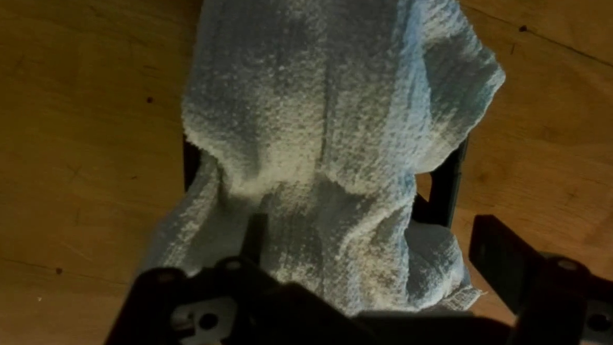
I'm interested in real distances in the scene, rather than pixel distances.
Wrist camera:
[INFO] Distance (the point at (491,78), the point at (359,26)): 6.6 centimetres.
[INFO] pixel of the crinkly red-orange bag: Not in the image.
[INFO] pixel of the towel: (303,110)
